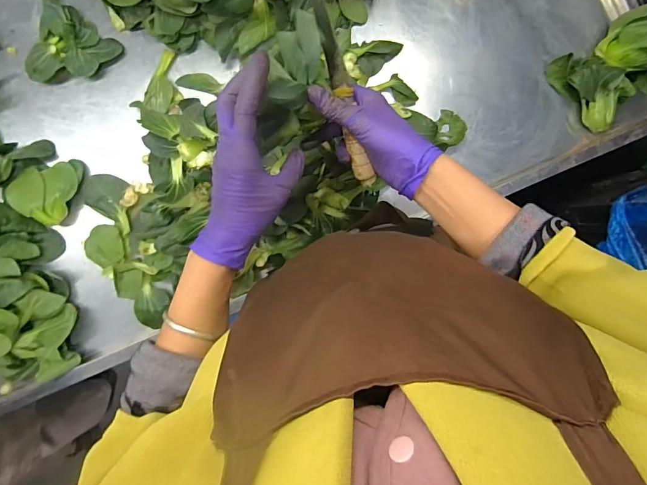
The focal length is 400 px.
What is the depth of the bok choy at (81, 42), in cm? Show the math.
Endpoints: (29, 52), (124, 52)
Real size ≈ 13.9 cm
Size in pixels = 124 − 29 = 95 px
Distance = focal length × real size / size in pixels = 400 × 13.9 / 95 = 58.5 cm
